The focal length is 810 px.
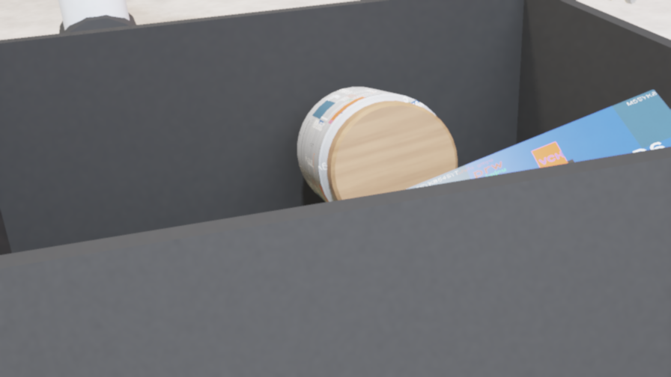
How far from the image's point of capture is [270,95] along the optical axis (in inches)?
22.26

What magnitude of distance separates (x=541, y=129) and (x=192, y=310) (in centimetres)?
37.6

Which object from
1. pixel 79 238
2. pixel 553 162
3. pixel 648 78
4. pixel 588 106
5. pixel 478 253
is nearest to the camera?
pixel 478 253

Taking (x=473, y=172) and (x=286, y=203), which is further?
(x=286, y=203)

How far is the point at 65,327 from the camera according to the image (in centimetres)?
27.2

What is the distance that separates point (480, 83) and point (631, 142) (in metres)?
0.254

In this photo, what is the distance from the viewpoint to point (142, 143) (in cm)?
55.6

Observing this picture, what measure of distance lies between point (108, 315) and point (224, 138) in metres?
0.306

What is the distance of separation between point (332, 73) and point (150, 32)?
0.127m

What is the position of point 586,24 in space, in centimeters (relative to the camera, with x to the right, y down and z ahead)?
(15.8, -10.3, 50.7)

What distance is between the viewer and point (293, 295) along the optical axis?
29.1cm

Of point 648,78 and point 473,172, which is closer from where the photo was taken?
point 473,172

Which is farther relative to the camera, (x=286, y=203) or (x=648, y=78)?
(x=286, y=203)

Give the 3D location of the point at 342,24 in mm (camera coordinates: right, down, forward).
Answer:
(5, -113, 557)

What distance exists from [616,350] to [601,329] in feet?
0.050

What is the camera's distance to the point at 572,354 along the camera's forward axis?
33.8cm

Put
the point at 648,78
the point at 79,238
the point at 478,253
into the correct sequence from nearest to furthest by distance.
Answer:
the point at 478,253, the point at 648,78, the point at 79,238

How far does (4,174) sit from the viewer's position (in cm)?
54.1

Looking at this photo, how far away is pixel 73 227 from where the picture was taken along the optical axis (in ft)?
1.868

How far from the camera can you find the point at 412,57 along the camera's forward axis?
0.580 metres

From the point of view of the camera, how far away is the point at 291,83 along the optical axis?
1.856 feet

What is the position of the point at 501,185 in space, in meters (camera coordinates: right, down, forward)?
(0.060, -0.001, 0.293)

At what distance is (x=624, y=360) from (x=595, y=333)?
0.024 metres
